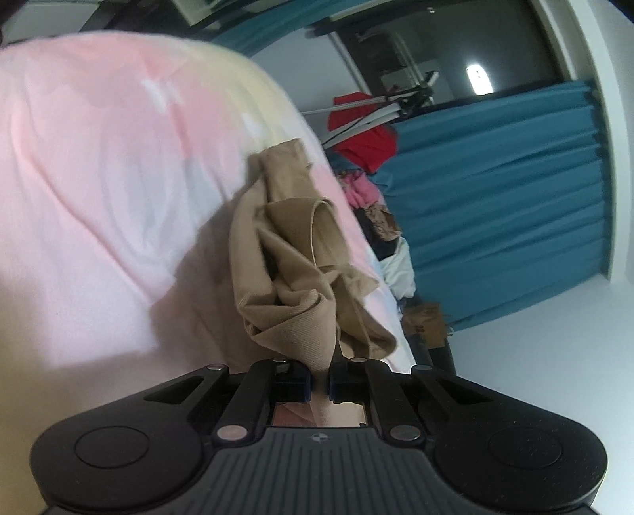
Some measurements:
**How far away does the point at (x=506, y=327) sit from the point where this was shot (m)? Roughly is fine. Use a full sentence.**
The depth of the point at (x=506, y=327) is 2.0 meters.

**How far away does the point at (x=512, y=269) sit from the point where this was shot (m)? Roughly is fine. Use a full sentence.**
The range from the camera to the point at (x=512, y=269) is 1.8 meters.

**Given the point at (x=474, y=245) and the point at (x=514, y=131), return the one farther from the camera. Use a full sentence.**
Ranking the point at (x=474, y=245) and the point at (x=514, y=131) by depth, the farther comes out as the point at (x=474, y=245).

**Check which of the point at (x=491, y=271) and the point at (x=407, y=174) is farther from the camera. Use a full sentence.**
Given the point at (x=491, y=271) and the point at (x=407, y=174), the farther one from the lens is the point at (x=491, y=271).

